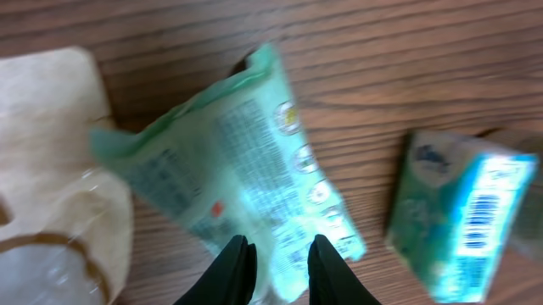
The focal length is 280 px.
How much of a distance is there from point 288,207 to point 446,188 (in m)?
0.073

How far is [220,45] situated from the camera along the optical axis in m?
0.123

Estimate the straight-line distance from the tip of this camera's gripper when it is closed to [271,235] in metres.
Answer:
0.021

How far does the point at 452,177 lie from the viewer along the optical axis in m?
0.122

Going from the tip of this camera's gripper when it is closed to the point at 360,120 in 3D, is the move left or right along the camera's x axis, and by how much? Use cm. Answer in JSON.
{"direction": "right", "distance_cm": 4.8}

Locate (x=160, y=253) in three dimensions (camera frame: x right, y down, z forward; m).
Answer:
(-0.058, 0.052, 0.142)

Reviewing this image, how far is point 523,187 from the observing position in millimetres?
116

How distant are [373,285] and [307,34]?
6.35 inches

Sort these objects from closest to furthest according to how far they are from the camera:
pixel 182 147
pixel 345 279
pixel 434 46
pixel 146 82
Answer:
pixel 345 279 < pixel 182 147 < pixel 146 82 < pixel 434 46

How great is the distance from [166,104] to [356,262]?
144mm

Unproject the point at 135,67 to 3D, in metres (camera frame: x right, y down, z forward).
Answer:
(-0.059, -0.037, 0.117)

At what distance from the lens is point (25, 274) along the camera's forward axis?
0.115m

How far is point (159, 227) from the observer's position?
138 mm

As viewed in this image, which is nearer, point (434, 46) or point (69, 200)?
point (69, 200)

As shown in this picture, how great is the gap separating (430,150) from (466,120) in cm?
4.7

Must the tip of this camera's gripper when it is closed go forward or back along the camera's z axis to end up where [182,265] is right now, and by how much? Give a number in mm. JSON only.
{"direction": "forward", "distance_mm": 51}

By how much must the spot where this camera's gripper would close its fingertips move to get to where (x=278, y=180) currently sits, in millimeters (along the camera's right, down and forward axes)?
(4, -23, 17)

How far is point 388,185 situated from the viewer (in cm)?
16.4

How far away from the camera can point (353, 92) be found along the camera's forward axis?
0.144 metres

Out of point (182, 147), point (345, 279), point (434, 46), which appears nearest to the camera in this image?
point (345, 279)

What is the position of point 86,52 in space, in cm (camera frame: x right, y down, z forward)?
(-7.6, -4.1, 11.1)

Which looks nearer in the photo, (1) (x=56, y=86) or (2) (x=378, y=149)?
(1) (x=56, y=86)

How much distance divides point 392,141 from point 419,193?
0.104ft

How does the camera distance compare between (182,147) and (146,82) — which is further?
(146,82)

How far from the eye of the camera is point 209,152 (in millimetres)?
101

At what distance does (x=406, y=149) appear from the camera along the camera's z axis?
160 mm

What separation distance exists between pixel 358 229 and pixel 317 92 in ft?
0.284
